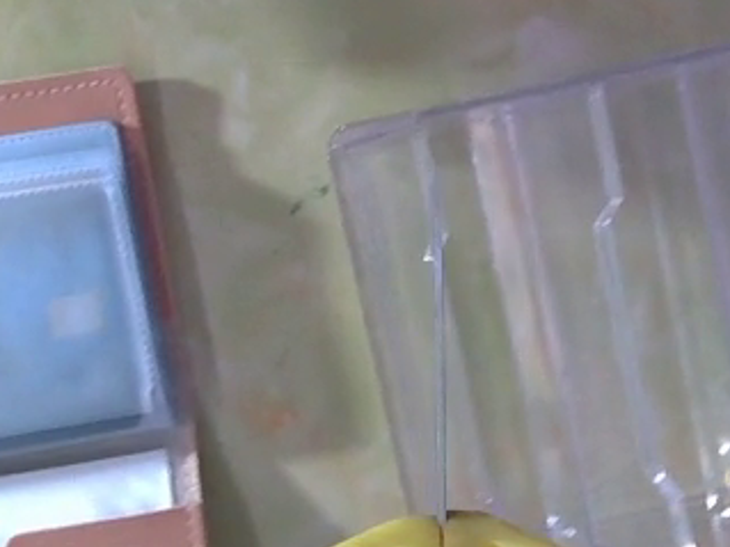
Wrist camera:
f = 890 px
Can you tell if point x=609, y=19 is more than 8 centimetres away from the camera? Reply YES or NO. YES.
Is point x=532, y=413 less than 40 centimetres away from where the picture was taken? Reply YES or NO. YES.
How far away from the viewer does point x=641, y=108 sit in centimetres? Don't use digits. Twenty-one centimetres.
What's the z-distance of point x=403, y=177 from the camera in centimetres? Don't use digits. Twenty-one centimetres.
In three-dimensional space, how far apart are point x=435, y=90 and point x=609, y=19 in centimetres? Don't use digits. Four centimetres.
